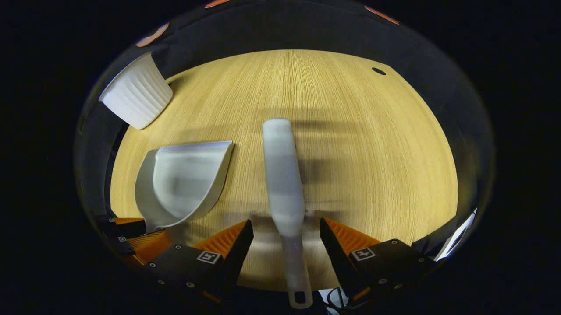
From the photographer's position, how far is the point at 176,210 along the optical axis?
15.6 centimetres

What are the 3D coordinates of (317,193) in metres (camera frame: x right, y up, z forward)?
(0.043, -0.045, 0.161)

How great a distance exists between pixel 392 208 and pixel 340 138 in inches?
5.59

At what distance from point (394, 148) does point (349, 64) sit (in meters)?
0.315

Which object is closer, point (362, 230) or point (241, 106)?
point (362, 230)

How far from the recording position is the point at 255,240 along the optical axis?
0.143 meters

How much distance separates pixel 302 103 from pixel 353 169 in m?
0.143

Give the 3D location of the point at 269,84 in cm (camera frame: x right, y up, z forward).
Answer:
(-2.3, 17.4, 24.0)

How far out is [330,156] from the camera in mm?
177

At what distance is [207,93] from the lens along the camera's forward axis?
24.7cm

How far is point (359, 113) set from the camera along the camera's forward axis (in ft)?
0.665

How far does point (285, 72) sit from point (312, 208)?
1.005 feet

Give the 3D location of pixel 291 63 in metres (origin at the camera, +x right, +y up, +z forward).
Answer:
(0.025, 0.282, 0.275)

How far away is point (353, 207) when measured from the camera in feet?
0.494

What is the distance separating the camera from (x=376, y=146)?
7.02 inches

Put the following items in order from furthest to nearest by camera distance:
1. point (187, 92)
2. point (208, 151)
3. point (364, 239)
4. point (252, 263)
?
point (187, 92) → point (208, 151) → point (252, 263) → point (364, 239)

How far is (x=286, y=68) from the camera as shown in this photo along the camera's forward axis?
266mm

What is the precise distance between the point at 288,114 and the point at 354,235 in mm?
199

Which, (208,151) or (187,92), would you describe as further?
(187,92)

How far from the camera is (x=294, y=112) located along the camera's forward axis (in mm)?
207

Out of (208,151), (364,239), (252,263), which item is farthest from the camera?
(208,151)

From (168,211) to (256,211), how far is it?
15.2 centimetres
